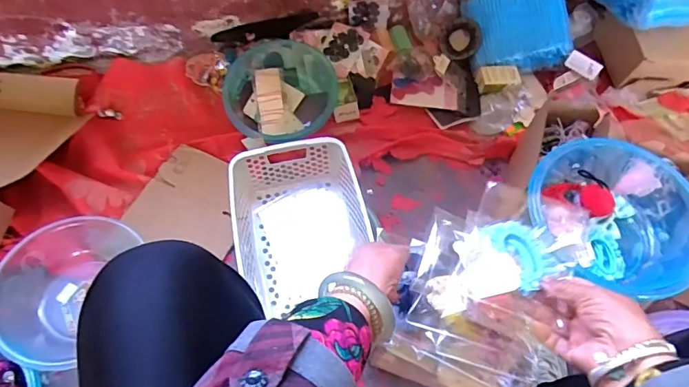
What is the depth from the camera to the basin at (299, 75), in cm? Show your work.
Edge pixels: (222, 91), (339, 91)
Real size parallel to the image plane ≈ 24.1 cm
Size in pixels = 339 - 222 = 117 px
Focal length ≈ 470 px
Depth = focal length × real size / size in pixels = 470 × 24.1 / 117 = 96.8 cm
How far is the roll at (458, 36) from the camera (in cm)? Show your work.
Edge pixels: (461, 17), (461, 60)
Real size parallel to the image plane ≈ 9.4 cm
Size in pixels = 60 - 17 = 43 px
Depth = focal length × real size / size in pixels = 470 × 9.4 / 43 = 102.7 cm
